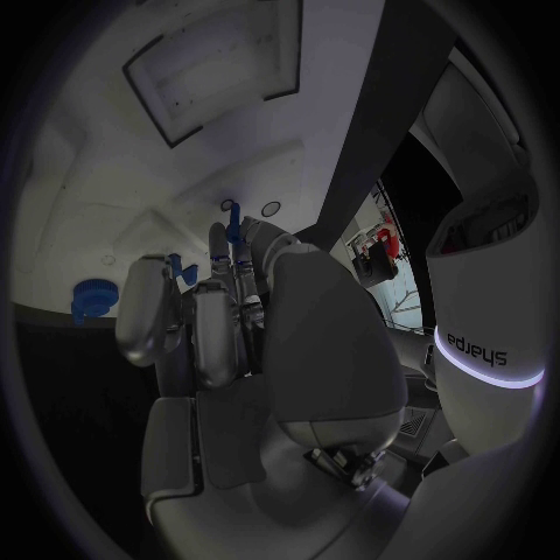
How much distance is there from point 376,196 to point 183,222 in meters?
2.828

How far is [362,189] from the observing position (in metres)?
0.232

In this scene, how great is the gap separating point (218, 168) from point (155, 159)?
0.144 feet

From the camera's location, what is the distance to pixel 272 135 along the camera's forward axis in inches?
3.67

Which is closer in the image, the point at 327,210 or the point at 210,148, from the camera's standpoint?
the point at 210,148

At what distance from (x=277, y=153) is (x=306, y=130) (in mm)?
28

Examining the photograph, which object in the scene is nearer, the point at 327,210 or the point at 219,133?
the point at 219,133

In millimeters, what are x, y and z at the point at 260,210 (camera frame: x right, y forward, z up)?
(-17, 158, 57)

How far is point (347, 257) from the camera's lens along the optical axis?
5.073 feet

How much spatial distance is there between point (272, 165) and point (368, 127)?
0.109 meters

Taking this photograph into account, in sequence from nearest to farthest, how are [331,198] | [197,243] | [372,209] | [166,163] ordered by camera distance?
[166,163] → [197,243] → [331,198] → [372,209]

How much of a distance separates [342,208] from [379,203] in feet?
8.489

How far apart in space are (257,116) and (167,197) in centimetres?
7.8

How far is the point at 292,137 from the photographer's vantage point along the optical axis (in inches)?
3.97

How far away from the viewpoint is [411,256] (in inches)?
34.33

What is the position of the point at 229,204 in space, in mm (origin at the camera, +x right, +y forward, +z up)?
(-42, 129, 53)

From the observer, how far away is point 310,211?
0.225 metres

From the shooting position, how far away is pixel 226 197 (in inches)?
4.73

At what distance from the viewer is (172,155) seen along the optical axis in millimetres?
72

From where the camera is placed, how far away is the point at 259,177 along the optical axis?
0.118 meters

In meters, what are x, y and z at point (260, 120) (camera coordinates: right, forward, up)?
(-0.010, 0.080, 0.080)

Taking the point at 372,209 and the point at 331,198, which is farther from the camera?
the point at 372,209

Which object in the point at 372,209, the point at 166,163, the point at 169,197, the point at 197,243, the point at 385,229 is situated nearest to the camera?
the point at 166,163
